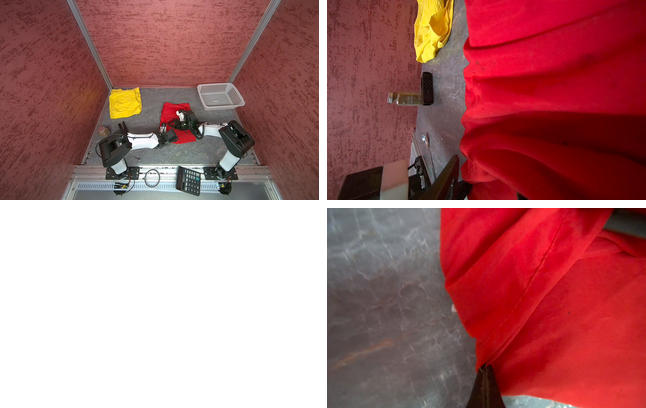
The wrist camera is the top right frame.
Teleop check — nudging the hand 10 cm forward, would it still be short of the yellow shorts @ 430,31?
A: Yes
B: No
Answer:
A
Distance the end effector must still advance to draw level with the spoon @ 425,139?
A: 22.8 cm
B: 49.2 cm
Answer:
A
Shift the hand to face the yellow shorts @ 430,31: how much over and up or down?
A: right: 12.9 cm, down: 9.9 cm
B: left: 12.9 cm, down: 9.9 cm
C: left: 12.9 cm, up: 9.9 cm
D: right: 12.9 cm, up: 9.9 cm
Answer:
C
